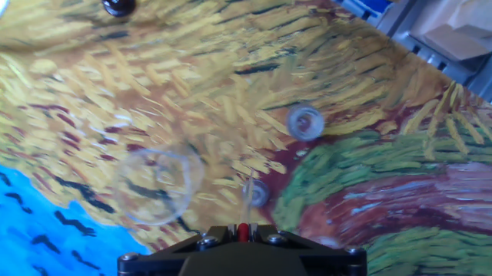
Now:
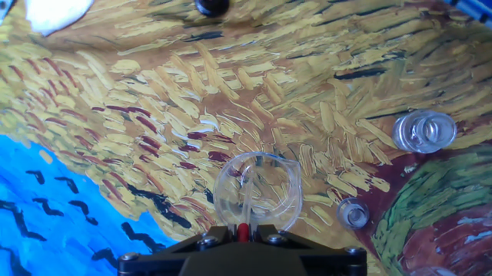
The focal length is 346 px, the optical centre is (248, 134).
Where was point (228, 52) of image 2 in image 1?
[136, 50]
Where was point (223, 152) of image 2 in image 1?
[139, 144]
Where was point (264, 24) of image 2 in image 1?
[167, 22]
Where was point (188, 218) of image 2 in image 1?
[112, 205]
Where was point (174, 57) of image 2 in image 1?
[87, 56]
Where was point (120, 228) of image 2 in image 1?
[53, 215]
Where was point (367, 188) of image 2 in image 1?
[266, 171]
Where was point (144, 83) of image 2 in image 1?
[61, 82]
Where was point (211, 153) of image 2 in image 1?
[128, 145]
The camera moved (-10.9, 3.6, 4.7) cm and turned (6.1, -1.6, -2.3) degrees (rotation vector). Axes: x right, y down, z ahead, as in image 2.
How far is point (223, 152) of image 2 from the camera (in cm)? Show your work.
In image 1: (139, 144)
Lens distortion: small
With the camera's turn undone = (139, 144) rotated by (-6.1, 1.6, 2.3) degrees = (148, 177)
Shift in x = 148 - 223 = -75 px
Pixels from centre = 148 - 248 = -100 px
Depth = (focal length * move right - pixels from centre * move ahead) / shift = (346 * (-10.9) - (-100) * 4.7) / (-75) = (-3771.4 - (-470)) / (-75) = -3301.4 / (-75) = 44.0 cm
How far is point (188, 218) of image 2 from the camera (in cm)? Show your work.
In image 1: (112, 205)
Lens distortion: small
With the camera's turn undone = (112, 205) rotated by (-6.1, 1.6, 2.3) degrees = (116, 238)
Shift in x = 116 - 188 = -72 px
Pixels from centre = 116 - 248 = -132 px
Depth = (focal length * move right - pixels from centre * move ahead) / shift = (346 * (-10.9) - (-132) * 4.7) / (-72) = (-3771.4 - (-620.4)) / (-72) = -3151 / (-72) = 43.8 cm
